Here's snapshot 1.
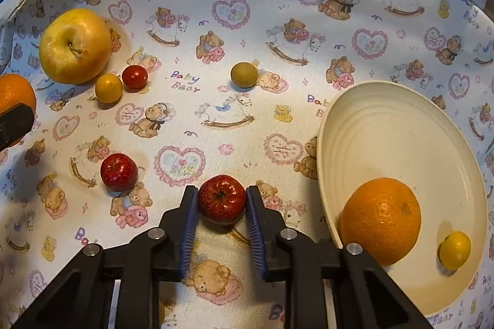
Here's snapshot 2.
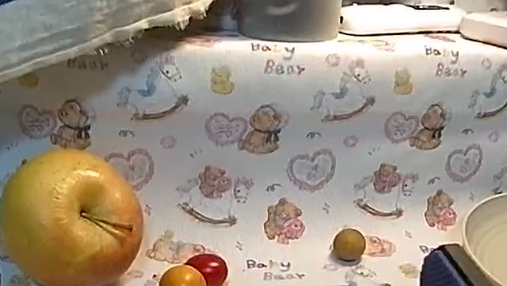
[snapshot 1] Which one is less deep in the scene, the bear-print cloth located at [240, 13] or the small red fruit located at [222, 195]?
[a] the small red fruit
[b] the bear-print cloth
a
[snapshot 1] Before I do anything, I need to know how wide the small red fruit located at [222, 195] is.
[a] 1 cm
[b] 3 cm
b
